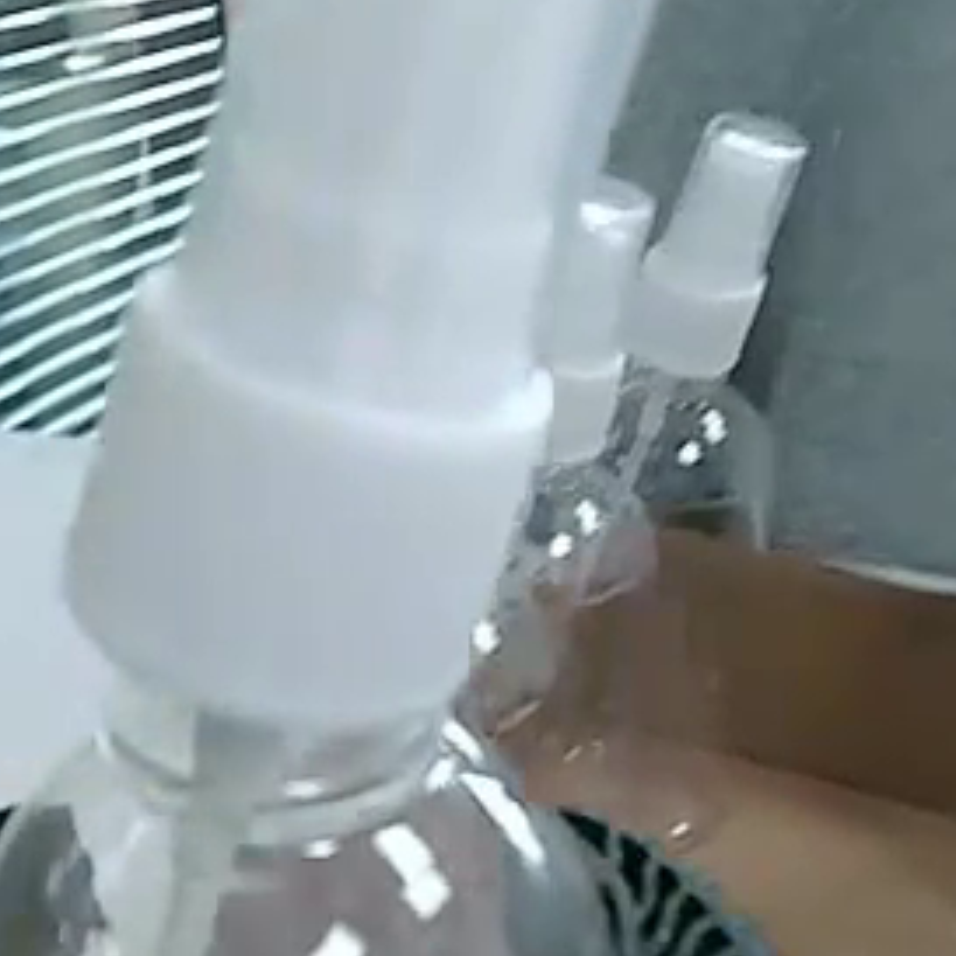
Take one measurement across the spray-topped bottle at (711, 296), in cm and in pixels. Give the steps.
Real size ~ 8.4 cm
Opposite edges: (687, 530), (730, 116)
Size in pixels = sqrt((730 - 687)**2 + (530 - 116)**2) = 416 px
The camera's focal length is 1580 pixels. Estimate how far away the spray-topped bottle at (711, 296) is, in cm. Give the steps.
Distance = focal length * real size / size in pixels = 1580 * 8.4 / 416 = 31.9 cm
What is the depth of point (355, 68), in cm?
7.2
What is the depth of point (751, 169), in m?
0.277
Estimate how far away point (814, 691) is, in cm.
35.6
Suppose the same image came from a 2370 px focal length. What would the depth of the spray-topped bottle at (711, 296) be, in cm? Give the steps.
Distance = focal length * real size / size in pixels = 2370 * 8.4 / 416 = 47.9 cm
